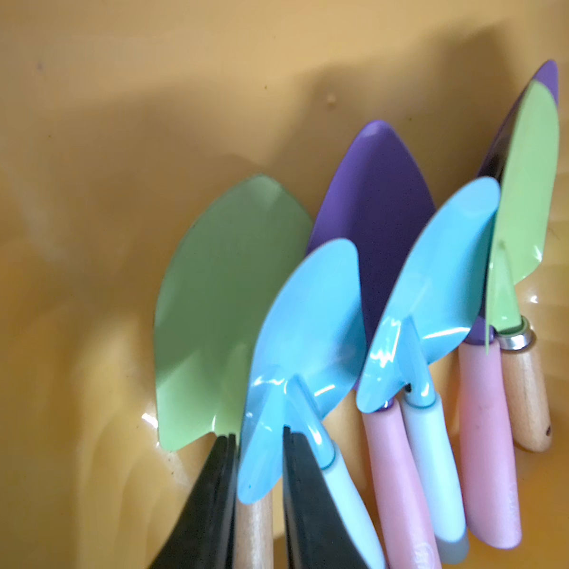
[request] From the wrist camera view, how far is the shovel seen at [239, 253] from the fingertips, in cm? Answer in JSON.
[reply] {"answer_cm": 6.2}
